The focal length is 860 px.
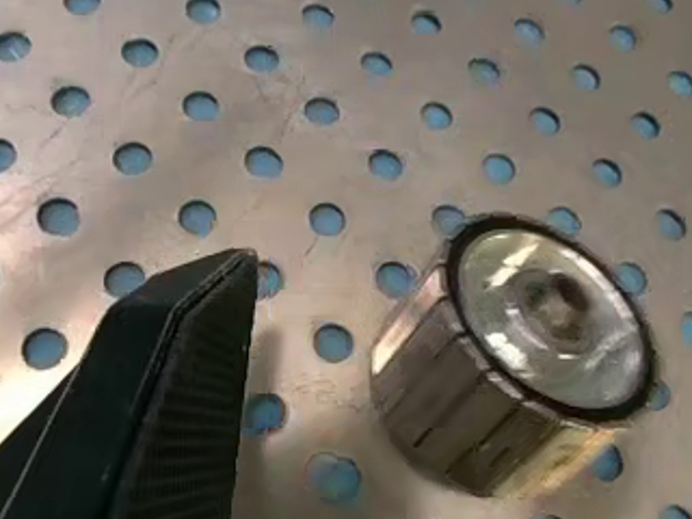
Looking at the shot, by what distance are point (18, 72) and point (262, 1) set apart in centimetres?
4.6

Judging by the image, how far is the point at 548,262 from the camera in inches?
4.50

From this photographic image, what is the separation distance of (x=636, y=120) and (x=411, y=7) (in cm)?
5.1

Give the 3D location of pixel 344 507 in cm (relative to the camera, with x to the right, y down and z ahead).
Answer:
(0.0, 3.6, 12.9)

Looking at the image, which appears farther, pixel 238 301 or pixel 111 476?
pixel 238 301

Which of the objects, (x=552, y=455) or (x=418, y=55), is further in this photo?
(x=418, y=55)

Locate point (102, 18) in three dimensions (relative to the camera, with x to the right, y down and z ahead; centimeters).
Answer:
(-4.4, -4.4, 15.4)

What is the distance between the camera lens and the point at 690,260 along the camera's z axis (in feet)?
0.52

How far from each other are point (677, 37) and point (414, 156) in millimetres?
72

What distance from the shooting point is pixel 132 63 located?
0.15 meters

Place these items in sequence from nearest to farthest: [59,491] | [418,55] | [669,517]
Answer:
[59,491] → [669,517] → [418,55]

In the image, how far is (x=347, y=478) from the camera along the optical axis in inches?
5.13

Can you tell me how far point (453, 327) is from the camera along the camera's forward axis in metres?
0.11

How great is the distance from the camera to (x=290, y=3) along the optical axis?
16.3cm

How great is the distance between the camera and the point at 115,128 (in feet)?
0.48

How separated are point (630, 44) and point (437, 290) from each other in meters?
0.10

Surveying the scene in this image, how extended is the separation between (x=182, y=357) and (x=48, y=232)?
6.8cm

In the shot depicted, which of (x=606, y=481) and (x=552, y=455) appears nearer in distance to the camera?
(x=552, y=455)

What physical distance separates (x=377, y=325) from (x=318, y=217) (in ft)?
0.07

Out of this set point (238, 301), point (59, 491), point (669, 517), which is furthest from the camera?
point (669, 517)

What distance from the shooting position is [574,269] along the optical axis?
115 millimetres

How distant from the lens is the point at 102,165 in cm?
14.3

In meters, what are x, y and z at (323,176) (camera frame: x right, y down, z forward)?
(-0.004, -0.015, 0.149)
